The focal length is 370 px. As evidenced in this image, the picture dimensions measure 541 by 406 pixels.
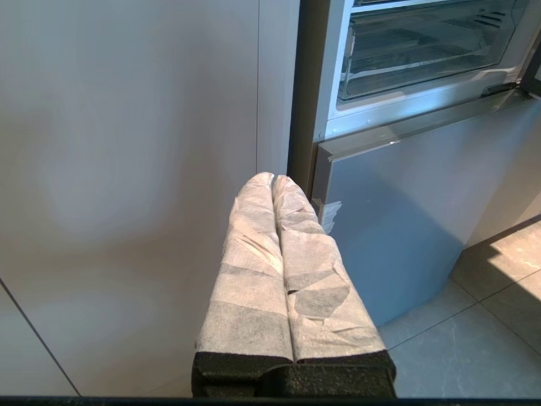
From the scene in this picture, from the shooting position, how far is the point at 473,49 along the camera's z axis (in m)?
0.86

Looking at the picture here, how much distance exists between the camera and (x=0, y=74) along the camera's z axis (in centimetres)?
38.2

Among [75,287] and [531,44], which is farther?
[531,44]

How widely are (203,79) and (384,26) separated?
1.179 ft

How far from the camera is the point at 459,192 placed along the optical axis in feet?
3.13

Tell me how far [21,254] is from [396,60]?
73.5 cm

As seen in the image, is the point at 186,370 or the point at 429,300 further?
the point at 429,300

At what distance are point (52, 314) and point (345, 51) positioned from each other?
689mm

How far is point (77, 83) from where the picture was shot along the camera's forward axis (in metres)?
0.43

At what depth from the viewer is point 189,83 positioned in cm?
50.7

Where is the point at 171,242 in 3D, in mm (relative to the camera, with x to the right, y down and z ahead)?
(-185, 72, 665)

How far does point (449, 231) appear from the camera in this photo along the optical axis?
1067 millimetres

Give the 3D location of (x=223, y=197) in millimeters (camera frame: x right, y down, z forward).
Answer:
(-88, -11, 668)

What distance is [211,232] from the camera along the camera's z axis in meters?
0.70

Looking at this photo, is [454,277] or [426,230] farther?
[454,277]

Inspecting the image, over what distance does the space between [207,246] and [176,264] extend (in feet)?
0.23

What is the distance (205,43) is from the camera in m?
0.48

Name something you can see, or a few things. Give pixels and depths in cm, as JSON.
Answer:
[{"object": "pale cabinet panel", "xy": [64, 169], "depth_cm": 48.0}]
